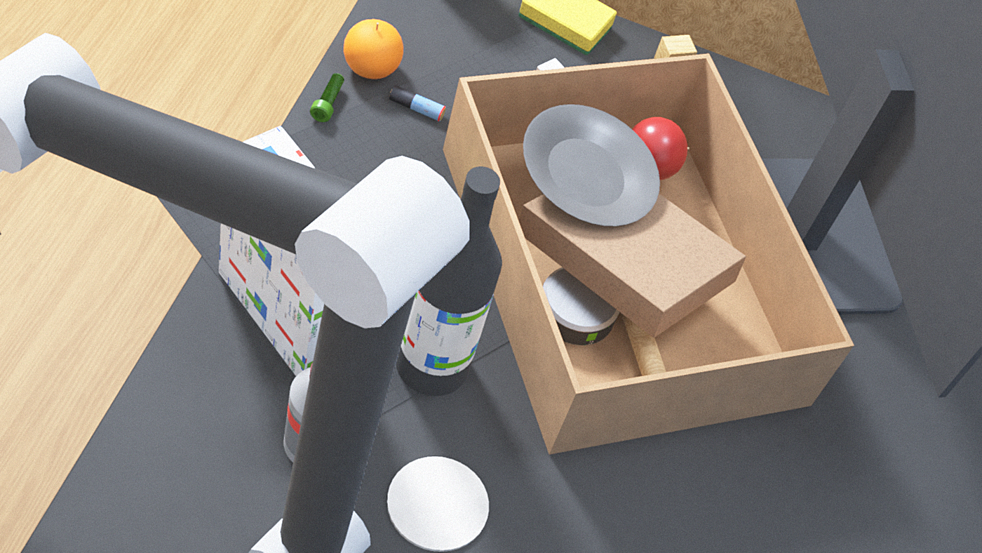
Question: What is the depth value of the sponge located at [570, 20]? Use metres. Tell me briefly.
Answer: 1.75 metres.

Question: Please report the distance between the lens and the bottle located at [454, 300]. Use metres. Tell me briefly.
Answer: I'd estimate 1.31 metres.

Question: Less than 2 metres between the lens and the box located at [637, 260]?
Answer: yes

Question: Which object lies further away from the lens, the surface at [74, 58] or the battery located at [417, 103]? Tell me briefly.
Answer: The battery located at [417, 103].

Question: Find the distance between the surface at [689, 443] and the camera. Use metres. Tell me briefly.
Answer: 1.47 metres, roughly.

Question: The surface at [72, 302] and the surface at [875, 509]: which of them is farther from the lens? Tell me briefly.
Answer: The surface at [72, 302] is the farther one.

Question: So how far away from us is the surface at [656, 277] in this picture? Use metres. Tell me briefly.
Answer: Roughly 1.45 metres.

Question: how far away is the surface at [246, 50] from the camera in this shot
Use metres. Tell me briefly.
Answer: It's 2.83 metres away.

